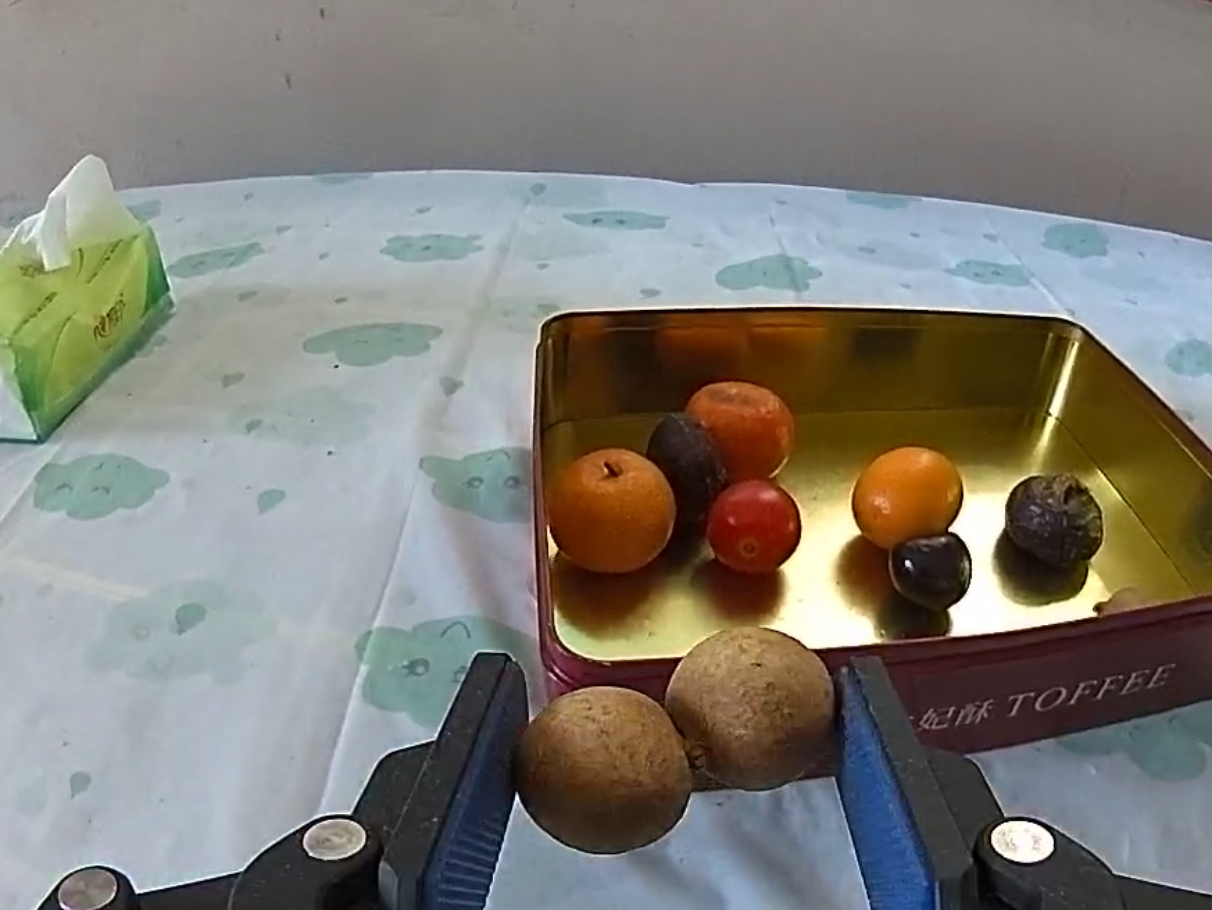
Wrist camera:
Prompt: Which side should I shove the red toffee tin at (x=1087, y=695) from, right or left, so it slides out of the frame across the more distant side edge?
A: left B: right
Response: B

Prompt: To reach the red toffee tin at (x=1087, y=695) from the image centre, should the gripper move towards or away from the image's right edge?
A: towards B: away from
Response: A

